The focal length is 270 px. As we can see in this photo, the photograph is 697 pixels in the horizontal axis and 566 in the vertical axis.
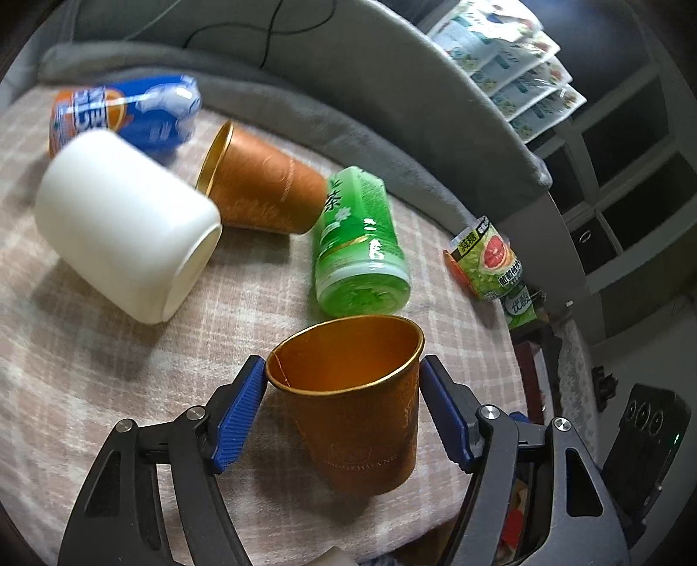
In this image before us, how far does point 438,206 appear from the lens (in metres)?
0.36

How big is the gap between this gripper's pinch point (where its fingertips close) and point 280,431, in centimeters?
6.2

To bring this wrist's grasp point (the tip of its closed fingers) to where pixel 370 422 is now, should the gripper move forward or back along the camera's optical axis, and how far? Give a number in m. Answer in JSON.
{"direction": "back", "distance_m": 0.039}

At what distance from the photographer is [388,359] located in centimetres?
14.1

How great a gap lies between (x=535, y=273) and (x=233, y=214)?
2.512 feet

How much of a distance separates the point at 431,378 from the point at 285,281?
127 millimetres

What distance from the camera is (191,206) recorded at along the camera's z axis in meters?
0.10

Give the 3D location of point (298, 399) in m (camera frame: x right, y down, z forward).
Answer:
(-0.017, 0.041, 0.093)

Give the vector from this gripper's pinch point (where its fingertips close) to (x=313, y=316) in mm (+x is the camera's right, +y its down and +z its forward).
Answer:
(-22, -15, 62)

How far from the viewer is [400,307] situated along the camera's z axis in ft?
0.62

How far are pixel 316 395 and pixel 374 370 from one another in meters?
0.07

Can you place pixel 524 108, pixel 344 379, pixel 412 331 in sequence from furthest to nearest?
pixel 524 108
pixel 344 379
pixel 412 331

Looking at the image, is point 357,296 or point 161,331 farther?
point 357,296

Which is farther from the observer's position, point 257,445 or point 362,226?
point 362,226

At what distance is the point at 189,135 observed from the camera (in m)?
0.16

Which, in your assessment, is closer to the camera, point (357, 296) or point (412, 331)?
point (412, 331)

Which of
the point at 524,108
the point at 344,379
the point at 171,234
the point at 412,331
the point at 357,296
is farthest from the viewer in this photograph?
the point at 524,108

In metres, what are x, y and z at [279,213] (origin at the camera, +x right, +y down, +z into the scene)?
(-0.042, -0.050, 0.167)

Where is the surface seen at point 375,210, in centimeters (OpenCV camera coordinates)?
(2.4, -6.0, 19.6)

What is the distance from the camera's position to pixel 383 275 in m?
0.16

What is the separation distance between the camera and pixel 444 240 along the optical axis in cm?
38.3

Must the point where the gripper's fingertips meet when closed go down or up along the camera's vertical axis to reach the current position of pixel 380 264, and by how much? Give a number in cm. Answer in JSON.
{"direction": "up", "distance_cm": 5.0}

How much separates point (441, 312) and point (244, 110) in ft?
1.05

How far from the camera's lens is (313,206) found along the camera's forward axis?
0.585 feet

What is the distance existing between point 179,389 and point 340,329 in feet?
0.32

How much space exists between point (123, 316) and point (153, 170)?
0.267 feet

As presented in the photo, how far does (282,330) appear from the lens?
0.17 metres
